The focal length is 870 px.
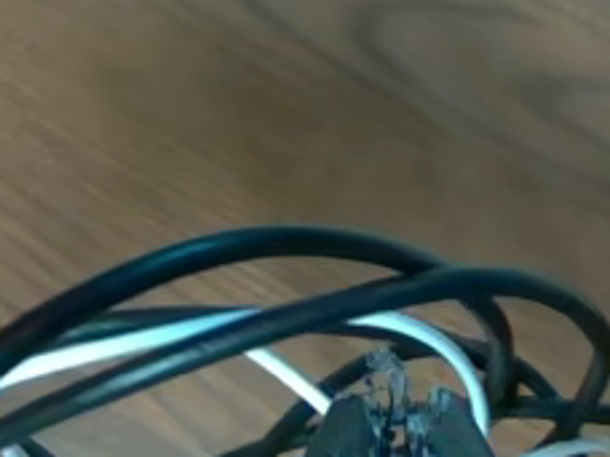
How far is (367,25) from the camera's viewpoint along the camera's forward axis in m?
0.49

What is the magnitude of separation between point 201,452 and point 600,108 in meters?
0.27

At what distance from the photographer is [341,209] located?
1.492 ft

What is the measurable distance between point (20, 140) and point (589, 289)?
1.030ft

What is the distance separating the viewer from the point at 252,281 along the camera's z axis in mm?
446

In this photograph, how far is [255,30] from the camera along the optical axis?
49.6cm

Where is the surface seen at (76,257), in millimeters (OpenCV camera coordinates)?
(-116, 14, 462)

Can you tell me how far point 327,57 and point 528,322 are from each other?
7.21 inches

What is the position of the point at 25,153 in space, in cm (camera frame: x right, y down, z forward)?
(-15.1, -4.1, 48.6)

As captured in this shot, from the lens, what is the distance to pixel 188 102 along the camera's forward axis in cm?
48.5

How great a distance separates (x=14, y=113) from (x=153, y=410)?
187mm

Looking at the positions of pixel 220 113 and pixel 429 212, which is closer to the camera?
pixel 429 212

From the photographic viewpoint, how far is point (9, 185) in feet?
1.57

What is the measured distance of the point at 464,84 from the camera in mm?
471

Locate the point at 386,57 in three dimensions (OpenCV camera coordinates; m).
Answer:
(0.047, -0.096, 0.482)

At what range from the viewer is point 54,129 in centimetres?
48.8

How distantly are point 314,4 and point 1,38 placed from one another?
0.18 metres

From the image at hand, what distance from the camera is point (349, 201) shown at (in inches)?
17.93

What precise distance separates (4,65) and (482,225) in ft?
0.94
